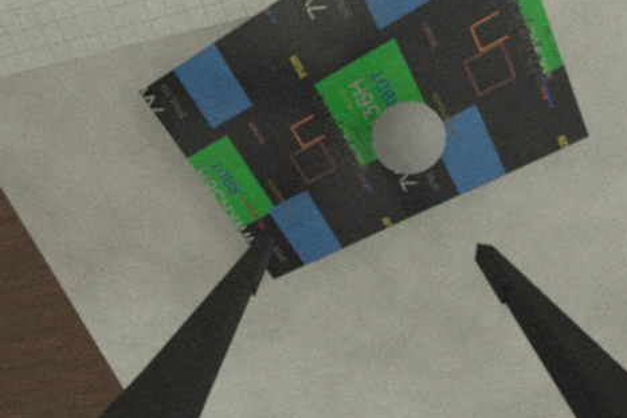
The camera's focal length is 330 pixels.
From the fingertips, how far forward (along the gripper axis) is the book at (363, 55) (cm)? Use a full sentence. Along the gripper's pointing direction, the book at (363, 55) lies ahead of the fingertips by 8.8 centimetres.
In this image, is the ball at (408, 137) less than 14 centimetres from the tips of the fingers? Yes
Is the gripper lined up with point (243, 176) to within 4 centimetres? No
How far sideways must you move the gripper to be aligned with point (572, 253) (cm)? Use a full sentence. To be in line with point (572, 253), the fingertips should slide 15.5 centimetres to the right.
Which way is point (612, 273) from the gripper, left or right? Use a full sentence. The side of the gripper that point (612, 273) is on is the right.
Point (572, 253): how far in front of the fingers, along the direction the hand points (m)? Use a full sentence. The approach-axis offset between the TCP and point (572, 253) is 0.104 metres.
